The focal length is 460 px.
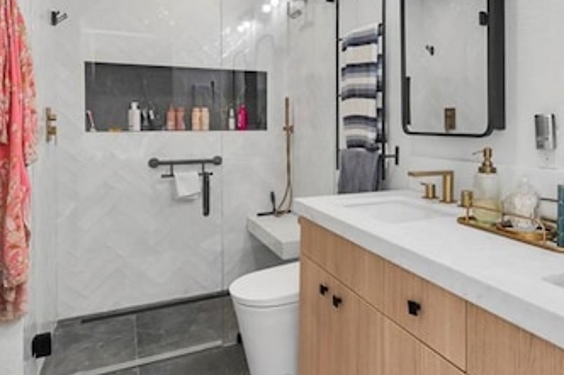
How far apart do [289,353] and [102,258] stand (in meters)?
1.61

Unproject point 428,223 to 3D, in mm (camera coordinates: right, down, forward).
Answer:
(461, 108, 1391)

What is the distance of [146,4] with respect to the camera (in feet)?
10.0

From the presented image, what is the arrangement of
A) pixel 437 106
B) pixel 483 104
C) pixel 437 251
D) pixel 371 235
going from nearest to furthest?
pixel 437 251, pixel 371 235, pixel 483 104, pixel 437 106

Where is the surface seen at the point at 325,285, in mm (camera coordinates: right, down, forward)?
(163, 329, 1638)

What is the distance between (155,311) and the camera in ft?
10.8

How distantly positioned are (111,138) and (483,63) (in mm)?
2421

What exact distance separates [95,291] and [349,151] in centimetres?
188

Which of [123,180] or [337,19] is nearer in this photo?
[337,19]

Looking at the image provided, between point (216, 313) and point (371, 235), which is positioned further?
point (216, 313)

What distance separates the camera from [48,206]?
8.88ft

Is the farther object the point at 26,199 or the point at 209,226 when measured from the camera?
the point at 209,226

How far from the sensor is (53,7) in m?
2.77

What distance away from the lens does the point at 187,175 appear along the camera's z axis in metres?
3.23

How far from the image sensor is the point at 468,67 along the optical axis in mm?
1560

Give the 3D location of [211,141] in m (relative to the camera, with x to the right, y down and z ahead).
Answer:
(-0.47, -0.34, 3.32)

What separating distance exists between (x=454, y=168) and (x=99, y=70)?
2.39m

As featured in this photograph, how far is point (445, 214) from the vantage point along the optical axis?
154 centimetres

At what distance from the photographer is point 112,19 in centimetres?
302

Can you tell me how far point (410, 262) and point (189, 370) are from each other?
1.74 metres

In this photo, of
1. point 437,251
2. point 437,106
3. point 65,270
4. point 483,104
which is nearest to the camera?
point 437,251

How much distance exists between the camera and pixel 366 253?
1.33 m

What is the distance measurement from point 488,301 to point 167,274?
2753 mm
